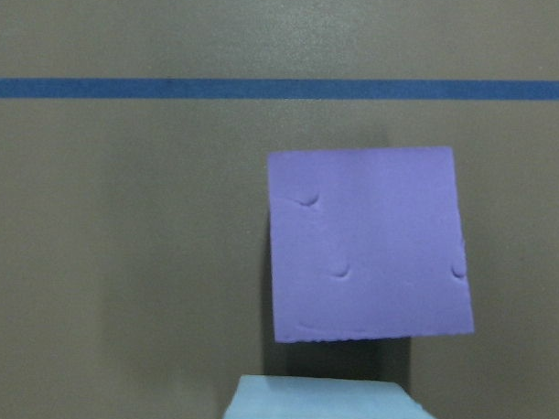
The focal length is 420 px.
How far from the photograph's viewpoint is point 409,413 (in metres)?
0.139

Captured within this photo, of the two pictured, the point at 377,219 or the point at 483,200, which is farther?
the point at 483,200

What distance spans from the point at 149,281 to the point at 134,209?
0.034m

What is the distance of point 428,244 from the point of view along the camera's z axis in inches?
5.13

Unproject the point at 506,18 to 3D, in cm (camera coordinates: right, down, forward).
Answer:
(11.4, -9.6, 21.1)

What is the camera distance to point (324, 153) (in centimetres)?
13.6

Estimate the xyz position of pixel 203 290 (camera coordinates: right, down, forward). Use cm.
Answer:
(-3.4, 3.6, 18.8)

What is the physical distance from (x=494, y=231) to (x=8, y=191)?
8.81 inches

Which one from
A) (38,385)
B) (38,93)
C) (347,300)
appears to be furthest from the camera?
(38,93)

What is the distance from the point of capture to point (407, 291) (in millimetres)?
128

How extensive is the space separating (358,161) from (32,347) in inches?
6.27

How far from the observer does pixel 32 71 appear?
203mm

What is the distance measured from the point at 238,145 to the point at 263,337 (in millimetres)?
88

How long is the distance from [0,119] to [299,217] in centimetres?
15.9

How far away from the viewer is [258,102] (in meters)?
0.202

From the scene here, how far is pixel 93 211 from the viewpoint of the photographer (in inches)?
7.59

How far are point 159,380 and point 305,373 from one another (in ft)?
0.205

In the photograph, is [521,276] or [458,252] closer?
[458,252]

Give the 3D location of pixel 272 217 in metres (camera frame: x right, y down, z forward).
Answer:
(-0.002, 0.002, 0.132)

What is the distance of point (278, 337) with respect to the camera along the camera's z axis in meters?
0.126

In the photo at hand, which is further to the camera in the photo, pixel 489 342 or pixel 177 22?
pixel 177 22

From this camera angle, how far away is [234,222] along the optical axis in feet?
0.632

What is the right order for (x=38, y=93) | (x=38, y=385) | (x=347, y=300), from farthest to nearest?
(x=38, y=93) → (x=38, y=385) → (x=347, y=300)
